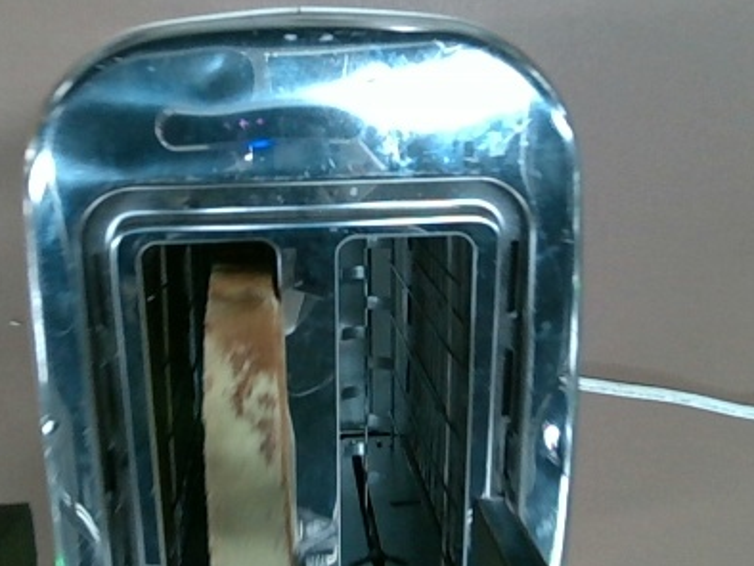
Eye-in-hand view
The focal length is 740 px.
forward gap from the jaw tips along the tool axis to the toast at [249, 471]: 0.4 in
